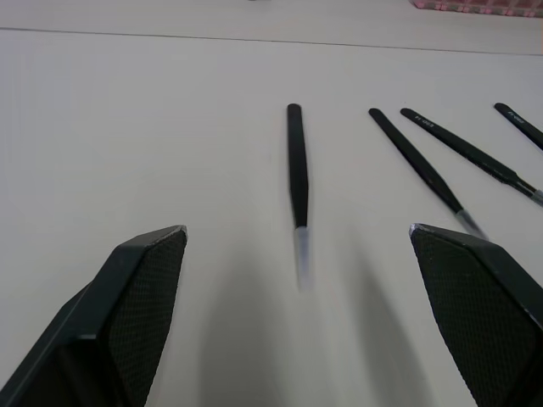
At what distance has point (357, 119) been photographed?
0.200 meters

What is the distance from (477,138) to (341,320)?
0.492 feet

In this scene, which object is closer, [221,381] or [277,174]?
[221,381]

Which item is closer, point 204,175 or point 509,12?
point 204,175

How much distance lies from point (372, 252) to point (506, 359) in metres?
0.072

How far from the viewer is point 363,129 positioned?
0.193 m

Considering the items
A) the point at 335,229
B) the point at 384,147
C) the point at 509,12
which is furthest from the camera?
the point at 509,12

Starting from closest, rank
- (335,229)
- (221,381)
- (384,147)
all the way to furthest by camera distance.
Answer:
(221,381) → (335,229) → (384,147)

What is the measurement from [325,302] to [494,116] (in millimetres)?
182

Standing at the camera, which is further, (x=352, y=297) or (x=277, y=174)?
(x=277, y=174)

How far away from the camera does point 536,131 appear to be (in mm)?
201

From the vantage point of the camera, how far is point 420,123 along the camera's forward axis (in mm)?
199

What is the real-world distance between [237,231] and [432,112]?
0.155 metres

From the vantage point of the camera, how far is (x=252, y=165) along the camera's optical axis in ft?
0.535

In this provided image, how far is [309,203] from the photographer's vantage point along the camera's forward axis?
0.148m

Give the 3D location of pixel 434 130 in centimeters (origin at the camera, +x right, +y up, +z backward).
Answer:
(9.5, 4.2, -19.3)

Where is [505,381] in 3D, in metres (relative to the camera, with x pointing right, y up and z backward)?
(0.045, -0.034, -0.063)

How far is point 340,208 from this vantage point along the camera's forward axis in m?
0.148

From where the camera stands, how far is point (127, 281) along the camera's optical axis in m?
0.063

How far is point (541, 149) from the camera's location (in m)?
0.191

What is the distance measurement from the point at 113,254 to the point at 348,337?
0.257 feet

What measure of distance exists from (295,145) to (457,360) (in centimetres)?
12.0

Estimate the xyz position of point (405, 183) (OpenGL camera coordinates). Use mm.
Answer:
(66, 10, -164)
